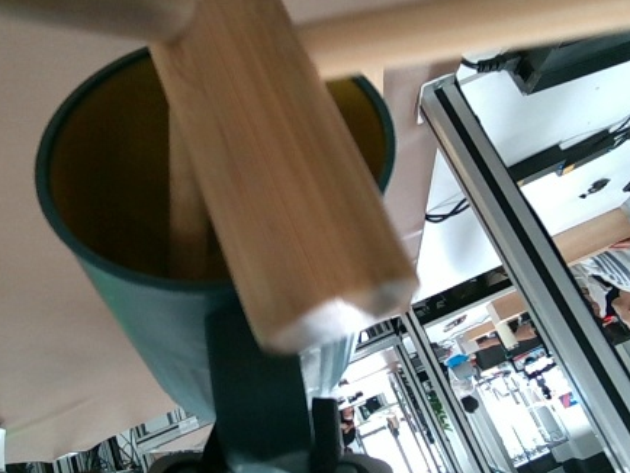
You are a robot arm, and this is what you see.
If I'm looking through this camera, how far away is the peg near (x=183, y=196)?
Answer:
0.112 metres
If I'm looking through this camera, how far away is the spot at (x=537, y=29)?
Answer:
0.084 metres
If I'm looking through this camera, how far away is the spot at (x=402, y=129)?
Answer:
0.673 metres
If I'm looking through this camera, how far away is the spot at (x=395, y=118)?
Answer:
0.640 metres
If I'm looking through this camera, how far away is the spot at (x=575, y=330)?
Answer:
0.513 metres
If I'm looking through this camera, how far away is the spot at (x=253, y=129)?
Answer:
0.079 metres
